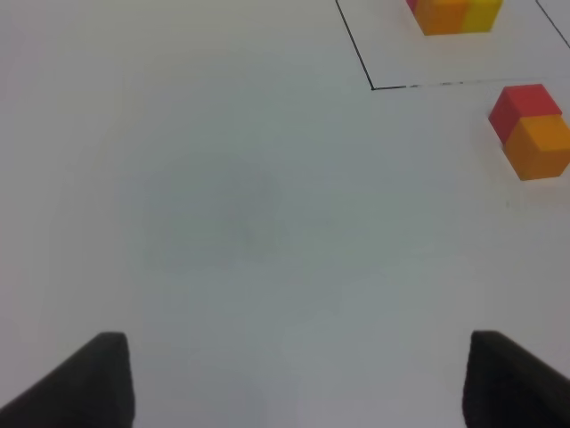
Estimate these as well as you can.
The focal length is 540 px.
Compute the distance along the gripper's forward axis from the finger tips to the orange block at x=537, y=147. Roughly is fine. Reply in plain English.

About 0.33 metres along the axis.

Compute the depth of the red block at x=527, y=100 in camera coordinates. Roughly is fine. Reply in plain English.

The depth is 0.49 metres.

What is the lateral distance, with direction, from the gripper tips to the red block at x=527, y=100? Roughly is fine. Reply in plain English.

0.21 metres to the right, roughly.

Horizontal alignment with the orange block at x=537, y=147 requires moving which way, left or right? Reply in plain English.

It's right for the orange block at x=537, y=147.

